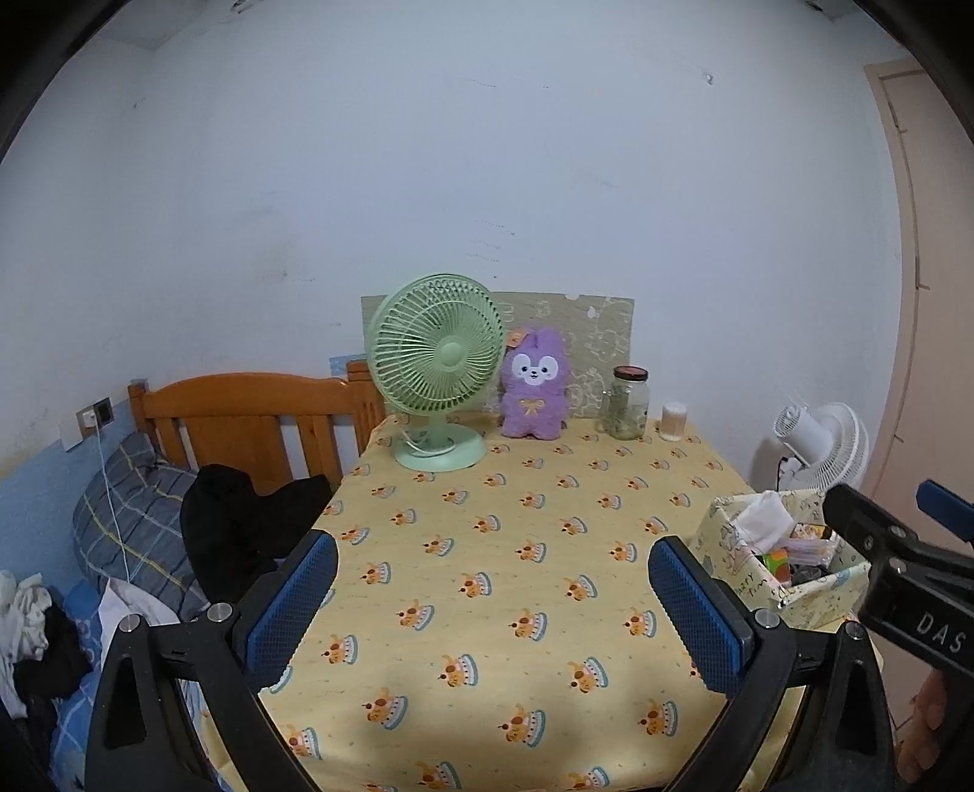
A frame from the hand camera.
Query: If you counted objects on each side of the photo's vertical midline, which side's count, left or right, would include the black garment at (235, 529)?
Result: Left
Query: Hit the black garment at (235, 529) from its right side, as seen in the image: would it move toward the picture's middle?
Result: No
